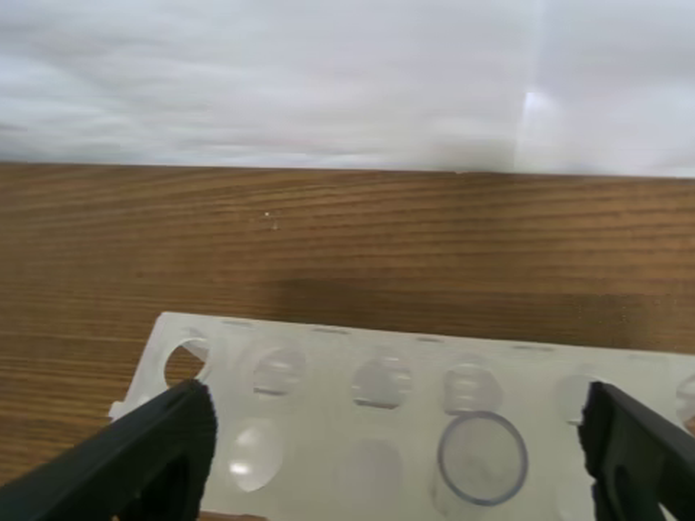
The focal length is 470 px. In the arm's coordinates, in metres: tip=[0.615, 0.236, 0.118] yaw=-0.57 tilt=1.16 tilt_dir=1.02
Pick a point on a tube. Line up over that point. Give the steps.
Tube: at (482, 458)
Going straight down, the gripper lands at: (416, 445)
Offset right in the picture ≈ 0.017 m
Offset up in the picture ≈ -0.003 m
Picture right, in the arm's axes = (cos(yaw), sin(yaw)) = (cos(-0.57), sin(-0.57)) = (0.842, -0.540)
Picture up, in the arm's axes = (-sin(yaw), cos(yaw)) = (0.540, 0.842)
Move = offset right × picture right + offset up × picture up = 0.017 × (0.842, -0.540) + (-0.003) × (0.540, 0.842) = (0.013, -0.012) m
Target = tip + move = (0.615, 0.236) + (0.013, -0.012) = (0.628, 0.224) m
Length of the move = √(0.013² + (-0.012)²) = 0.018 m
Lined up to begin with (within 0.02 m)? 0.018 < 0.02, so yes
